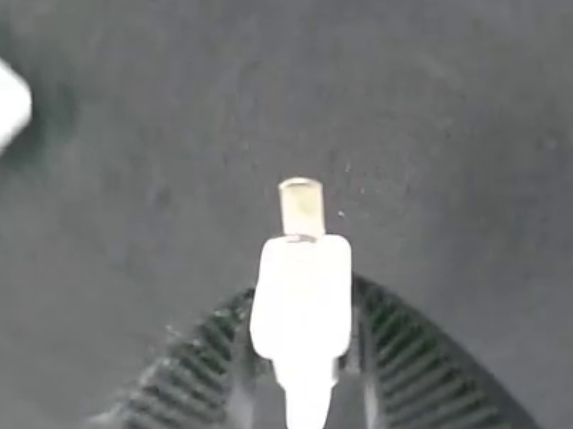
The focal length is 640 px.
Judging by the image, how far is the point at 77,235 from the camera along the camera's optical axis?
0.575ft

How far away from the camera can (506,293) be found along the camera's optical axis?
0.595ft

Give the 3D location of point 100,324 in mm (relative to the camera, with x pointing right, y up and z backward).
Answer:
(-51, -30, -185)

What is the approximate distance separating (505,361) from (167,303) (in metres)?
0.101

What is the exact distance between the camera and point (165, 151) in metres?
0.166

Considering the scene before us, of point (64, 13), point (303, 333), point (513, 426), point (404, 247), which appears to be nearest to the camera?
point (513, 426)

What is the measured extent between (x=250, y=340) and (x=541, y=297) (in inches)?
4.11

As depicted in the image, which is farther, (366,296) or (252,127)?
(252,127)

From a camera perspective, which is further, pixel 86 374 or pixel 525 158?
pixel 86 374

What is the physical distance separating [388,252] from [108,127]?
0.261ft

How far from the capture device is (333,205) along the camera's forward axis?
6.74 inches

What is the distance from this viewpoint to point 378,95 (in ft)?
0.525

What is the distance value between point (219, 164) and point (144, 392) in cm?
8.0

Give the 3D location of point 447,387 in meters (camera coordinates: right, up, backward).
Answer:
(0.024, -0.026, -0.096)

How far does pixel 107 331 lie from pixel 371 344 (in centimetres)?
10.1

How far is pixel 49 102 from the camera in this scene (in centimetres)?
16.2

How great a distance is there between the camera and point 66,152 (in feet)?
0.547

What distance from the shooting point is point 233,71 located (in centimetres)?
15.9

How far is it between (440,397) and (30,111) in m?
0.120

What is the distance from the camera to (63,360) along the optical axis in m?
0.190

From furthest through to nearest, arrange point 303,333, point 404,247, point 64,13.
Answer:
point 404,247, point 64,13, point 303,333

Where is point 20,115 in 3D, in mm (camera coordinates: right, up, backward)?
(-62, 23, -158)

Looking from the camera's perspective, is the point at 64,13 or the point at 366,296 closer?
the point at 366,296
